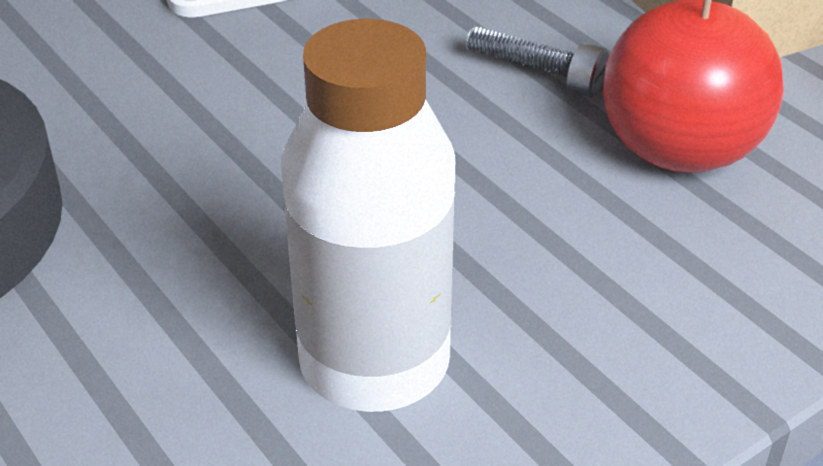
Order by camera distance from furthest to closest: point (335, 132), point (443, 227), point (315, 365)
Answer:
point (315, 365)
point (443, 227)
point (335, 132)

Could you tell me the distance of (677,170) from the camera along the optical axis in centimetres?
42.9

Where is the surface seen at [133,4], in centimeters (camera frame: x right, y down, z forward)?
(-11.6, -9.5, 52.4)

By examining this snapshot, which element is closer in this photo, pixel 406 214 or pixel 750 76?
pixel 406 214

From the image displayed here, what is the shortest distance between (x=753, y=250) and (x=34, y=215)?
0.757ft

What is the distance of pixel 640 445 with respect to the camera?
352 millimetres

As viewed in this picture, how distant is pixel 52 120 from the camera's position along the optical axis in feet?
1.522

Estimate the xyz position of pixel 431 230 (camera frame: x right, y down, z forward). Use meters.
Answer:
(0.005, -0.001, 0.323)

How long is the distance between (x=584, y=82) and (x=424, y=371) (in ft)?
0.506

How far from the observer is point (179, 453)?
35.0cm

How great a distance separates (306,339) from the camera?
1.162ft

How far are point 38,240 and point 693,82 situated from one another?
0.215 metres

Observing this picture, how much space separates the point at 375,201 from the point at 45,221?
0.142 meters

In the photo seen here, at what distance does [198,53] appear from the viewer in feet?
1.629

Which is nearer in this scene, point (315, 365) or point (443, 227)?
point (443, 227)

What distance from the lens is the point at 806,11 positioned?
1.587 feet

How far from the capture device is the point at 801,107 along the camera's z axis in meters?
0.469
